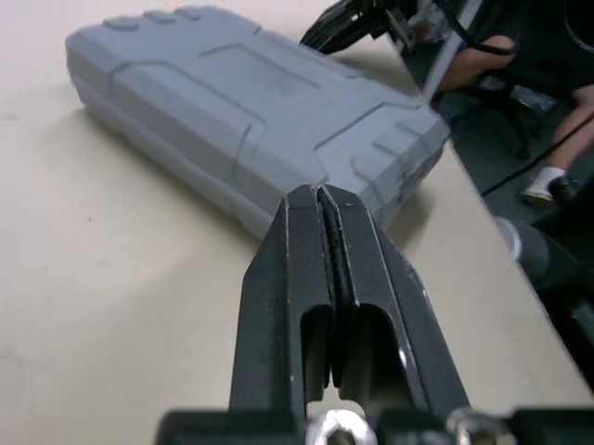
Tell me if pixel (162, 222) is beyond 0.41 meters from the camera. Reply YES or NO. NO
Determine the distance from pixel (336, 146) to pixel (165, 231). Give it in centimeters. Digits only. 8.8
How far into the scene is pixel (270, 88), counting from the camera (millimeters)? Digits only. 191
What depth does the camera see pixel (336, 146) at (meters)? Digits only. 0.163
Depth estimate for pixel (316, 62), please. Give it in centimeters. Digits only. 22.4
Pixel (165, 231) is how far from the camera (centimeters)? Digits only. 16.9
